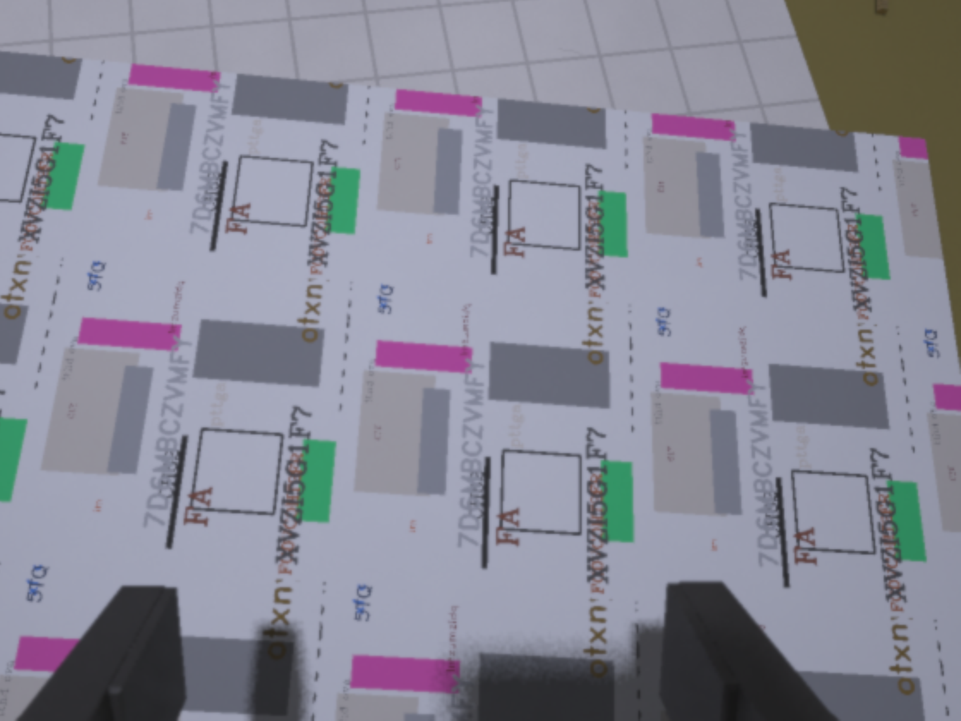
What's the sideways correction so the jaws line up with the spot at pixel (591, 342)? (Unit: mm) right by 47
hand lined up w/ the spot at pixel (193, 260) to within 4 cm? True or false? false
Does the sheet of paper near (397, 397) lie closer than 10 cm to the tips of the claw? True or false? true
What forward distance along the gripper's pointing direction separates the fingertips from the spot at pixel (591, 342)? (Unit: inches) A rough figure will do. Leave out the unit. 4
